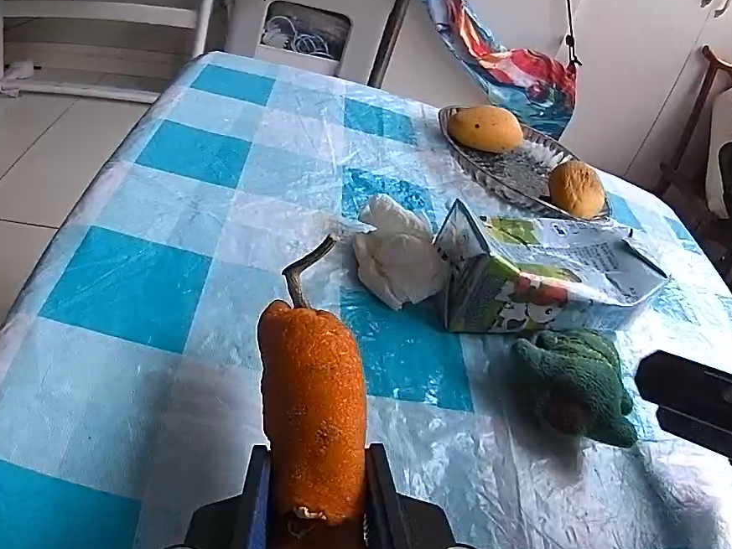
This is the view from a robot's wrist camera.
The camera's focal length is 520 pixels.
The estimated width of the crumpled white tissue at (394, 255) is 3.8 cm.
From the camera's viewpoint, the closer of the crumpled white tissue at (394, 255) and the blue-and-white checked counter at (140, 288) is the blue-and-white checked counter.
